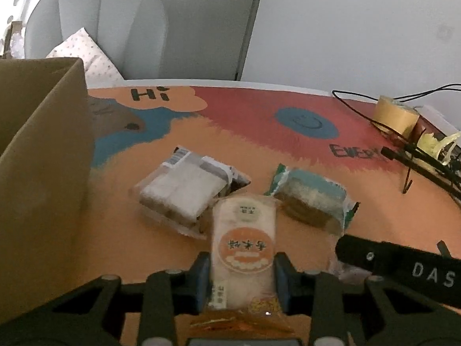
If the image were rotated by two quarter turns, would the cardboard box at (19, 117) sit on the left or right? right
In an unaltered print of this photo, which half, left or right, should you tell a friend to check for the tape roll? right
